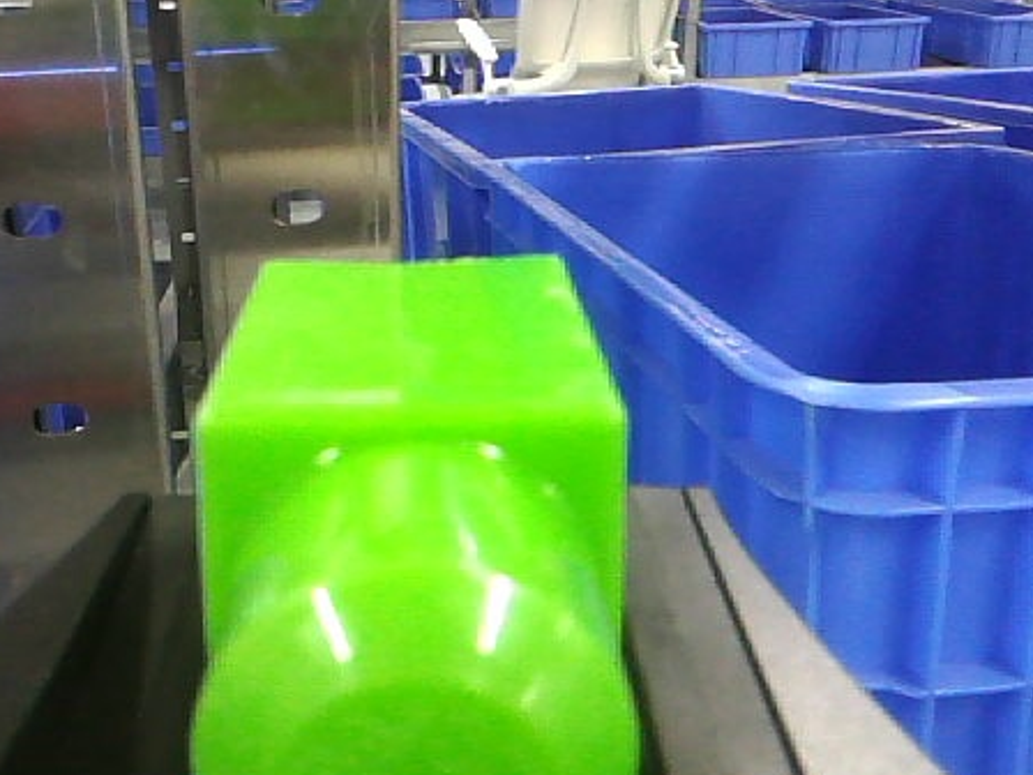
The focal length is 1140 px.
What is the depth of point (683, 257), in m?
0.662
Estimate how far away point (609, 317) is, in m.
0.406
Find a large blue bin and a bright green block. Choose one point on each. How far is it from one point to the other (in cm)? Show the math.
Large blue bin: pixel (838, 273), depth: about 67.8 cm
Bright green block: pixel (411, 457), depth: about 8.4 cm
Gap in the image plane: about 26.3 cm
Depth gap = 67.8 - 8.4 = 59.4 cm
Distance = sqrt(gap in the image plane^2 + depth gap^2) = sqrt(26.3^2 + 59.4^2) = 65.0 cm
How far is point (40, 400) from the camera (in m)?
0.253
